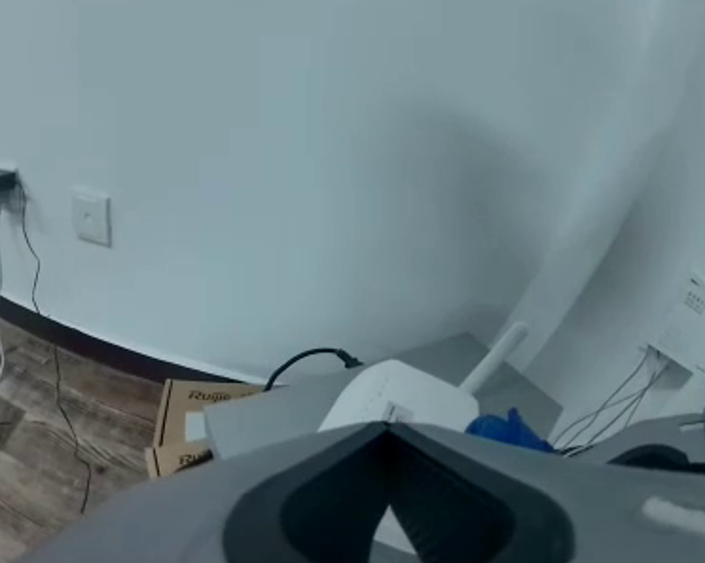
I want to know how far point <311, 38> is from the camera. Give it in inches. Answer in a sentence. The camera sees point <311, 38> at a depth of 12.5 in.
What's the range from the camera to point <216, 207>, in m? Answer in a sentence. In camera coordinates, point <216, 207> has a depth of 0.425 m.
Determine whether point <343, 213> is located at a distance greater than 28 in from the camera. No
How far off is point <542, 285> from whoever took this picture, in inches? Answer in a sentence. Point <542, 285> appears at a camera distance of 18.8 in.
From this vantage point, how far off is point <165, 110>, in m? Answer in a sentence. From the viewpoint of this photo, point <165, 110> is 0.351 m away.
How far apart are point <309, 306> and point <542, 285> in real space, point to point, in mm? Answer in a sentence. Between point <309, 306> and point <542, 285>, the distance is 445 mm.
